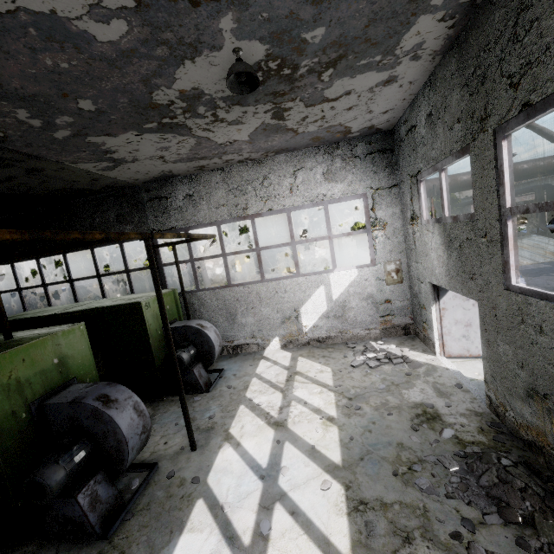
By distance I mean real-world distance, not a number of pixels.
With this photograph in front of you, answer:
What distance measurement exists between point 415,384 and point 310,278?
465 cm

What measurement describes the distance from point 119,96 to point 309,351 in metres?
8.55

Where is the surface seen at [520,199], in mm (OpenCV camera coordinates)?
(39119, -12437, 44469)

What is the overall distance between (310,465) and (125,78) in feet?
23.5

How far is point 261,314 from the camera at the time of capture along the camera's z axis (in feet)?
34.2

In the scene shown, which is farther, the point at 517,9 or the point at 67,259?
the point at 67,259

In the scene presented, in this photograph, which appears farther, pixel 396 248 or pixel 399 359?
pixel 396 248

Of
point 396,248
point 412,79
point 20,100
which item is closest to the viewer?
point 20,100

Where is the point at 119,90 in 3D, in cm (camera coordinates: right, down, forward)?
(-264, -314, 466)

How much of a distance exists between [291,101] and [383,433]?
7092 mm

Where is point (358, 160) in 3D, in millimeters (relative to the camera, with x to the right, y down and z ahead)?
(2704, -3848, 9156)

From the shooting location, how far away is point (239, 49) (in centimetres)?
416

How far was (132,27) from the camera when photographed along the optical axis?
347 cm

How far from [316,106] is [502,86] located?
143 inches

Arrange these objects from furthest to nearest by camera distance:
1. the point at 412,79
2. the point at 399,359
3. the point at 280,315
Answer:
the point at 280,315 > the point at 399,359 > the point at 412,79

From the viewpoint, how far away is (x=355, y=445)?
17.0 feet

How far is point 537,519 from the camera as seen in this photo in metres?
3.41

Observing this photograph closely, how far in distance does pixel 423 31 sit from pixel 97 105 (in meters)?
5.68

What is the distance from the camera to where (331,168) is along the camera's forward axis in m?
9.31

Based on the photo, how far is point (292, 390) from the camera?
7445mm

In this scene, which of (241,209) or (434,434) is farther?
(241,209)

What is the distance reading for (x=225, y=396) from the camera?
7762mm

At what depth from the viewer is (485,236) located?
479cm
